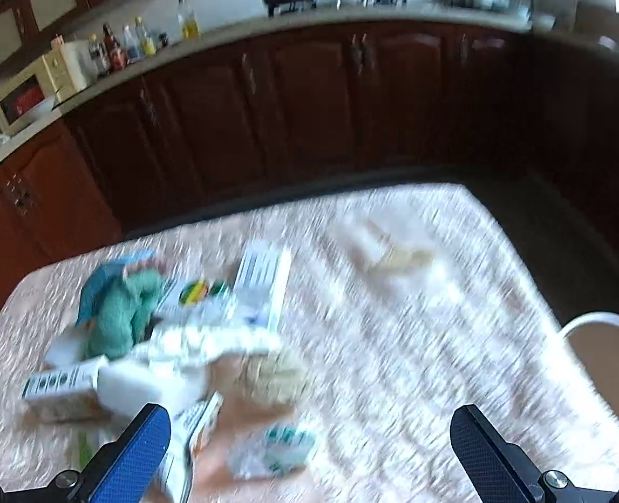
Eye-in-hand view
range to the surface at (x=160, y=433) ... 0.090 m
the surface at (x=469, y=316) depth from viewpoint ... 0.270 m
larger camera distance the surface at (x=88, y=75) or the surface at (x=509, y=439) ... The surface at (x=88, y=75)
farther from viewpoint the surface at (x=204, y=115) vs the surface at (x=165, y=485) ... The surface at (x=204, y=115)
